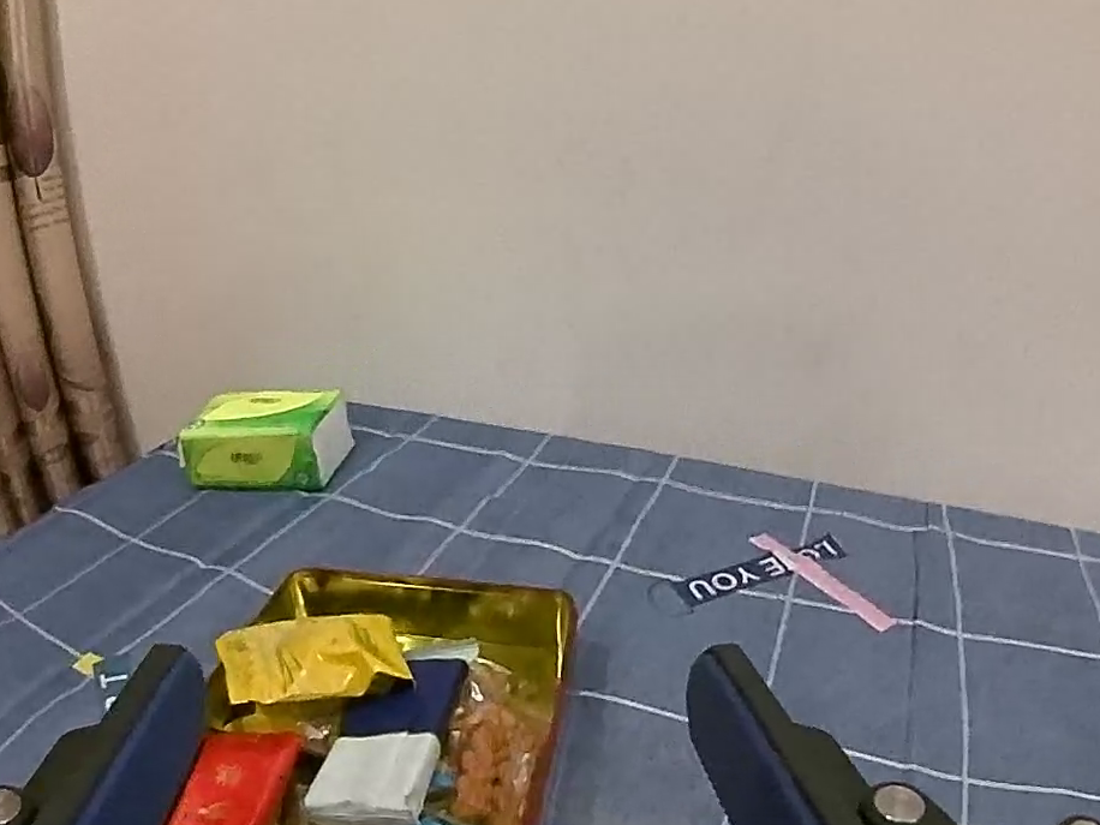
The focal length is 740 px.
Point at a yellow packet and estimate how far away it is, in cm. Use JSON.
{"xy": [310, 653], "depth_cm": 35.2}
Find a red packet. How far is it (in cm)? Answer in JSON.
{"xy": [220, 817], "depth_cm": 29.8}
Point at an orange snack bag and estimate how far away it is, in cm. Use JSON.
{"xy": [496, 757], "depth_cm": 32.5}
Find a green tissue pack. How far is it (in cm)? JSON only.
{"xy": [268, 443], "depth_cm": 62.1}
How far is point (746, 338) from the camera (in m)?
0.565
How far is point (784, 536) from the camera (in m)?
0.506
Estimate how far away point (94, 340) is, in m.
1.027
